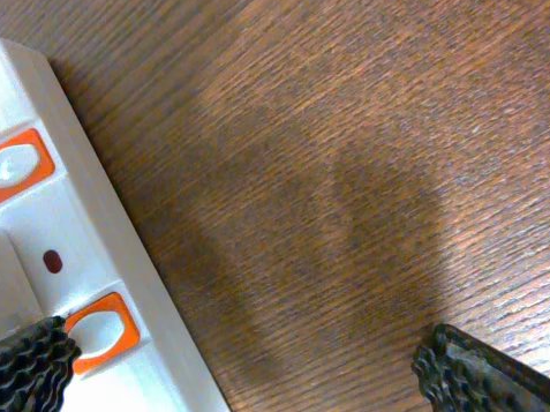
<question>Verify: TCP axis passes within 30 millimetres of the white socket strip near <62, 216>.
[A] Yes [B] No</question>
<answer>B</answer>
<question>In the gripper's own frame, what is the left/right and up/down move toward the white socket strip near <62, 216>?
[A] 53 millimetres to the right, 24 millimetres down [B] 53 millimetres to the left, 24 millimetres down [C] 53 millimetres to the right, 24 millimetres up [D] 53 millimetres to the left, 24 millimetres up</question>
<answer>D</answer>
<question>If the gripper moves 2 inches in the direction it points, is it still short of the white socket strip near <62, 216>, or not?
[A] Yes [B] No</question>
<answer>B</answer>
